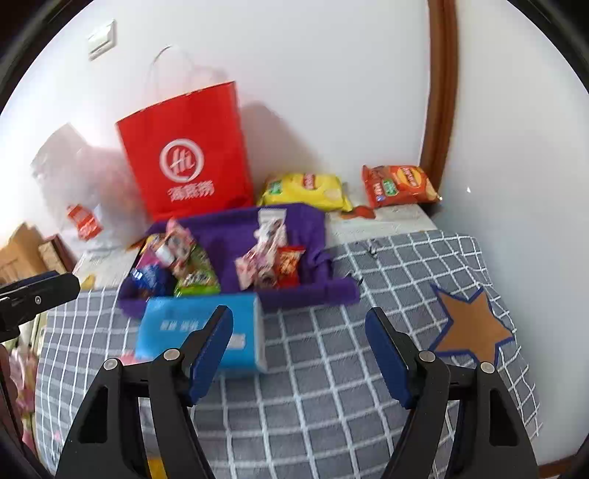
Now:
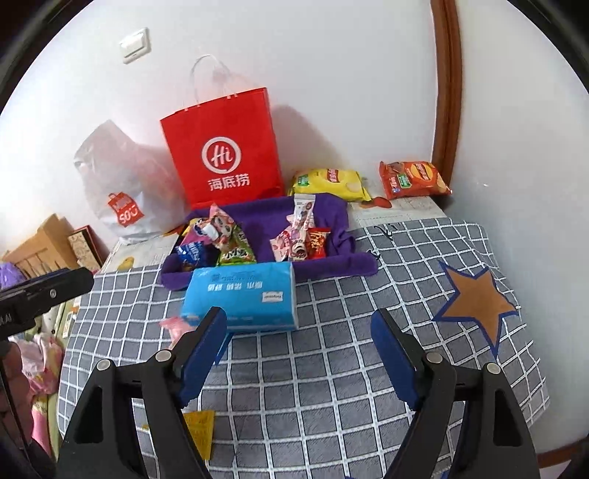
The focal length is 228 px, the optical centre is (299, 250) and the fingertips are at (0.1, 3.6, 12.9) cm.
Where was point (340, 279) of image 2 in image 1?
[316, 310]
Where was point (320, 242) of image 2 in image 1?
[292, 265]
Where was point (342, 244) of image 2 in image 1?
[318, 268]
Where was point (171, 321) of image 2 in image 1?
[130, 355]
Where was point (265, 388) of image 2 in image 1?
[232, 438]
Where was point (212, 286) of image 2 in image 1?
[166, 324]
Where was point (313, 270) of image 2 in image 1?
[283, 300]
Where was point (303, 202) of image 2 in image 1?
[270, 219]
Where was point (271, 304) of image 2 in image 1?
[230, 352]
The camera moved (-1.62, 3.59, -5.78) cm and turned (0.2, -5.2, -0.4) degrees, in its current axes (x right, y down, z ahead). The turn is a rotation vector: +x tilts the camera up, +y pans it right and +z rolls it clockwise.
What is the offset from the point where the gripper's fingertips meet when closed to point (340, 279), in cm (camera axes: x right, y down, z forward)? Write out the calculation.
Match in image 1: (316, 310)
Lens distortion: small
With the camera's turn undone = (316, 310) rotated by (-0.2, 5.2, 0.4) degrees = (337, 312)
Disparity in y = 312 - 279 = 33 px
Pixels from centre = 312 - 250 = 62 px
Depth = (focal length * move down - pixels from centre * move ahead) / disparity = (228 * 3.59 - 62 * (-5.78)) / 33 = (818.52 - (-358.36)) / 33 = 1176.88 / 33 = 35.7 cm
Right of the camera ≈ 6.7 cm
Down from the camera ≈ 4.6 cm
From the fingertips = (right, down, depth) - fingertips = (6.7, 4.6, 35.7) - (0.1, 3.6, 12.9) = (6.6, 1.0, 22.8) cm
Would the fingertips close on that exact spot? no
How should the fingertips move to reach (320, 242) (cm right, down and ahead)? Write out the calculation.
Match in image 1: (292, 265)
Lens distortion: small
With the camera's turn undone = (292, 265) rotated by (-0.2, 5.2, 0.4) degrees = (313, 266)
Disparity in y = 266 - 242 = 24 px
Pixels from centre = 266 - 250 = 16 px
Depth = (focal length * move down - pixels from centre * move ahead) / disparity = (228 * 3.59 - 16 * (-5.78)) / 24 = (818.52 - (-92.48)) / 24 = 911 / 24 = 38.0 cm
Right of the camera = (x - centre x) * depth / focal length = (320 - 299) * 38.0 / 228 = 3.5 cm
Down from the camera = (y - centre y) * depth / focal length = (242 - 250) * 38.0 / 228 = -1.3 cm
From the fingertips = (right, down, depth) - fingertips = (3.5, -1.3, 38.0) - (0.1, 3.6, 12.9) = (3.4, -4.9, 25.1) cm
Would the fingertips close on that exact spot? no
